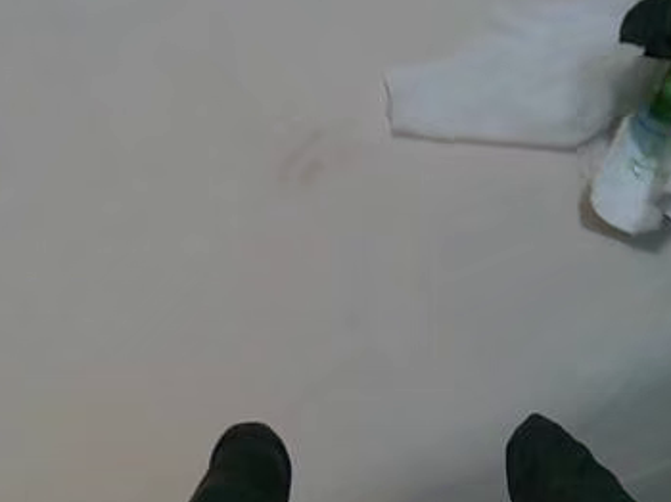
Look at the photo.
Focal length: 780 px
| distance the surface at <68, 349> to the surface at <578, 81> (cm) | 17.1 |
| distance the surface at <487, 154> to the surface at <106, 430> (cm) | 13.3 |
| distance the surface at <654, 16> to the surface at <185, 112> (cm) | 14.4 |
